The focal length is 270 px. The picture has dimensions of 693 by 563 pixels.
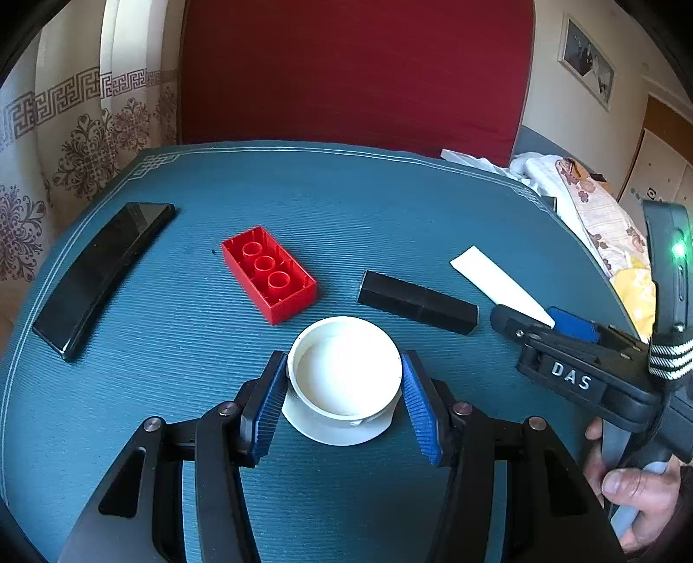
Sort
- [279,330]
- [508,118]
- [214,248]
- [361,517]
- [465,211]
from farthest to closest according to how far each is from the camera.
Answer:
1. [508,118]
2. [465,211]
3. [214,248]
4. [279,330]
5. [361,517]

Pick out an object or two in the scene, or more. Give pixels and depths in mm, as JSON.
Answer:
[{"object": "white cup", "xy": [345, 373], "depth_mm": 116}]

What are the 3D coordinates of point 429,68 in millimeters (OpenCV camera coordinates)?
(387, -967, 814)

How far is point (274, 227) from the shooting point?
21.4 cm

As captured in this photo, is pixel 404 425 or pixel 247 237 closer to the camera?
pixel 404 425

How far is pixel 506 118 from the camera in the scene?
3.428 ft

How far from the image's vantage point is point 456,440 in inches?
2.60

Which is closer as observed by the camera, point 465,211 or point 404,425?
point 404,425

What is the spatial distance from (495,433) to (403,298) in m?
0.103

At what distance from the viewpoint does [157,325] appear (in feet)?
0.449

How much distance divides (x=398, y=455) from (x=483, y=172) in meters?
0.507

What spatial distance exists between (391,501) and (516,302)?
16.4 cm

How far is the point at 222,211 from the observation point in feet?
0.725

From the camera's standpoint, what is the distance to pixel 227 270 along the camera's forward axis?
0.175 m

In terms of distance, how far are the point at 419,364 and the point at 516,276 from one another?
188mm

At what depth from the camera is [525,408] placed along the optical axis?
0.132 metres

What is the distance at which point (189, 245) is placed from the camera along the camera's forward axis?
0.186 metres

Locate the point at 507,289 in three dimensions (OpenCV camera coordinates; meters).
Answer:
(0.130, -0.001, 0.180)
